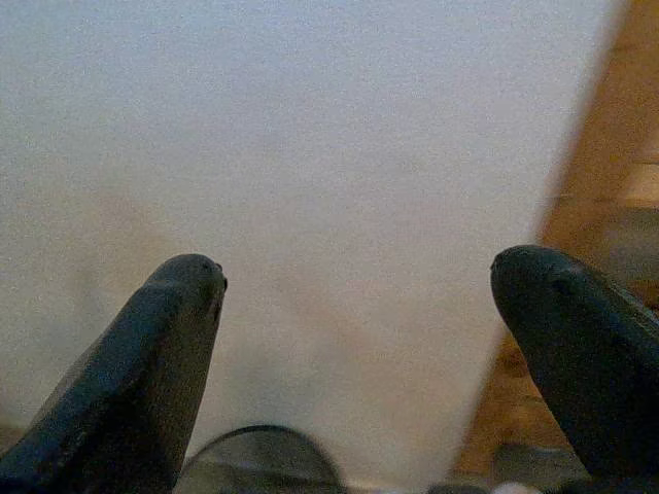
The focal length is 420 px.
The extra depth of the spot at (385, 251) over the spot at (167, 274) is twenty-six centimetres.
From where the picture was taken, the spot at (382, 267) is about thirty-six centimetres away.
The z-distance from the camera to the spot at (542, 329) is eight centimetres.
Comparing the spot at (578, 283) with the spot at (477, 414), the object at greater depth is the spot at (477, 414).
From the viewpoint of this photo, the spot at (649, 466) is six centimetres away.
